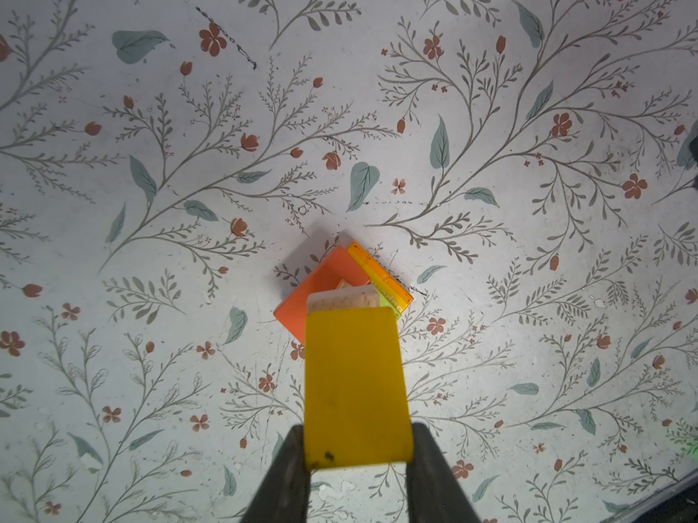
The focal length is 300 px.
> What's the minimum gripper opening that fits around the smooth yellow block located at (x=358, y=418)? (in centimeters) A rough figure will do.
3 centimeters
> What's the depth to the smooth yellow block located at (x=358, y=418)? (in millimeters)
83 millimeters
